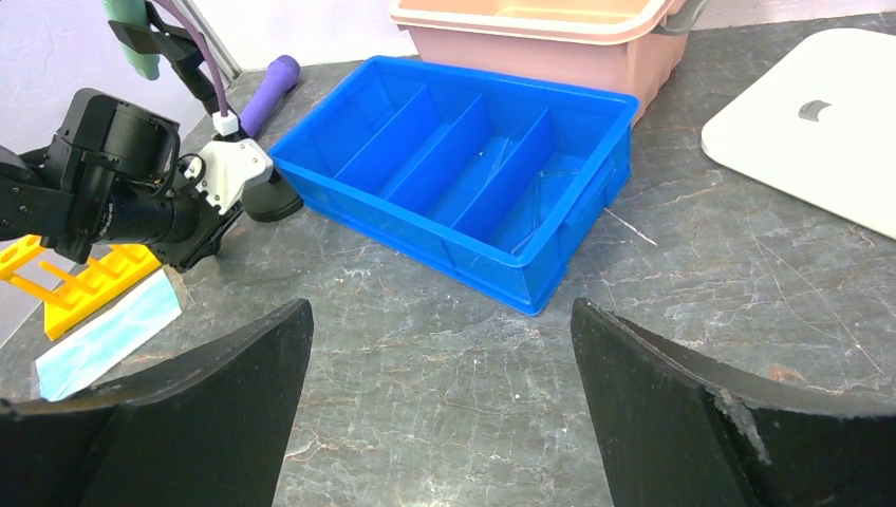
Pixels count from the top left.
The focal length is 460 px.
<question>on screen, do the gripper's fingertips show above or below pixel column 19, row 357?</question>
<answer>above</answer>
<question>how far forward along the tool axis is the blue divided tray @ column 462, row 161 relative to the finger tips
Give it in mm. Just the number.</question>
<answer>322</answer>
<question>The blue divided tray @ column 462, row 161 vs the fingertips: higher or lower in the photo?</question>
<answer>higher</answer>
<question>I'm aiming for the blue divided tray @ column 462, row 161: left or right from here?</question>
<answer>right</answer>
